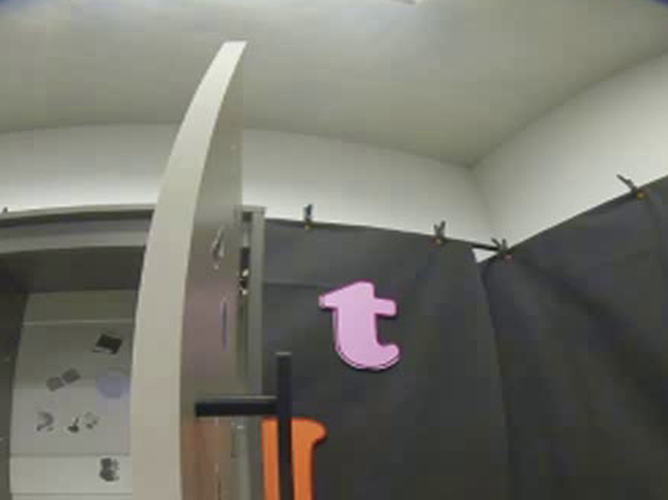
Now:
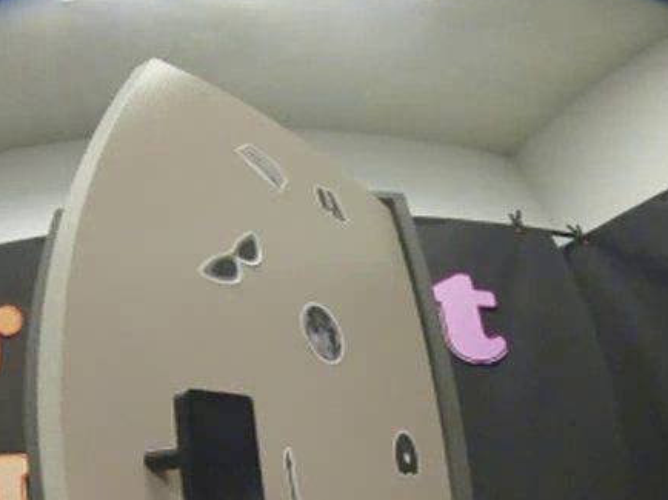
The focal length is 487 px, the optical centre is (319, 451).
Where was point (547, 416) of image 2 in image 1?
[431, 425]
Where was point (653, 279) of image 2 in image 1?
[559, 297]
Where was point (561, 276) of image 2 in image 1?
[471, 288]
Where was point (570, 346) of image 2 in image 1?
[466, 359]
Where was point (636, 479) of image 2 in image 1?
[520, 493]
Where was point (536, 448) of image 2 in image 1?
[415, 455]
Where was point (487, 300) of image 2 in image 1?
[386, 309]
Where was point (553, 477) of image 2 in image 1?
[430, 485]
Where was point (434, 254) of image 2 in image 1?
[342, 261]
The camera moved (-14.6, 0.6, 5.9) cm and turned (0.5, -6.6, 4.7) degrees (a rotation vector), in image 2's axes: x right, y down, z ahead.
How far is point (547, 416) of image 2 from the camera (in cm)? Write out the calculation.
Match in image 1: (431, 425)
Lens distortion: too large to triangulate
Depth by eye ≈ 107.8 cm
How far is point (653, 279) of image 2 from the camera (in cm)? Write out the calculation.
Match in image 1: (559, 297)
Lens distortion: too large to triangulate
Depth by eye ≈ 91.9 cm
